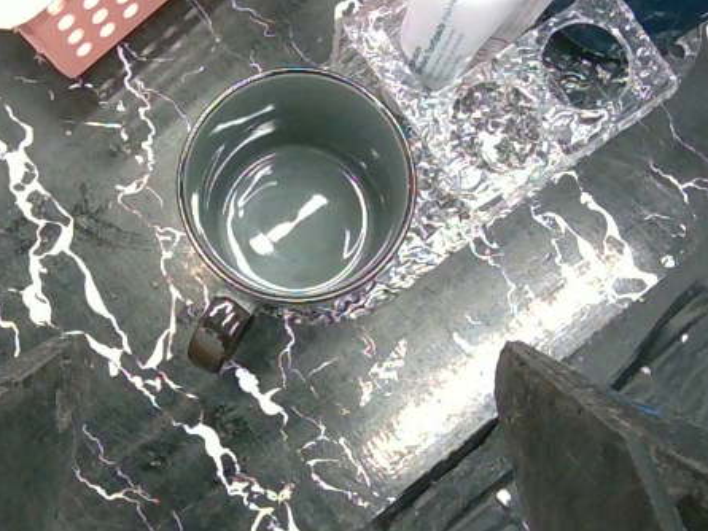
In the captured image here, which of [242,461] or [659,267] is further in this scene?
[659,267]

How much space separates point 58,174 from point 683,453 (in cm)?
32.2

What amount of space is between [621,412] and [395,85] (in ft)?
0.63

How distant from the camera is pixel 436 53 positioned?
259mm

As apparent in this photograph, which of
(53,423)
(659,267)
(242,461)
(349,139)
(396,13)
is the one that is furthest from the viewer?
(659,267)

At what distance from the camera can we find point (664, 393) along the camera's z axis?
1.177 feet

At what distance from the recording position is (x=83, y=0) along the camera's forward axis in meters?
0.28

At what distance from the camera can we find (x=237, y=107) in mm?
268

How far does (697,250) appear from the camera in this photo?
0.37 meters

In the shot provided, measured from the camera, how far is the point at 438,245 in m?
0.35

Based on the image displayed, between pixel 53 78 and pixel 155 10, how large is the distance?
6.4cm

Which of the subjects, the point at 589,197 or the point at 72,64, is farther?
the point at 589,197

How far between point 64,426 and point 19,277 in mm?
229

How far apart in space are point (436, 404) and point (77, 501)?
0.595 ft

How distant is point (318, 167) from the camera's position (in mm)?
338

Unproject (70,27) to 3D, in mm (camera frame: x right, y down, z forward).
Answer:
(-122, -102, 286)

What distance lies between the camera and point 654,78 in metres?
0.28

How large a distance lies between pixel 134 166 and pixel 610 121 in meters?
0.22

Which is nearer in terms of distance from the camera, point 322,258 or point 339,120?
point 339,120

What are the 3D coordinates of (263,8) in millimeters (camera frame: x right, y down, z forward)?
(-48, -135, 358)

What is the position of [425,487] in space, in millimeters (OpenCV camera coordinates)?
(34, 108, 338)

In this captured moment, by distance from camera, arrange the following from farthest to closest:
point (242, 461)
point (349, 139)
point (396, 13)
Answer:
point (242, 461) → point (349, 139) → point (396, 13)

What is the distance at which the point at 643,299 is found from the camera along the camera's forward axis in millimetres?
362
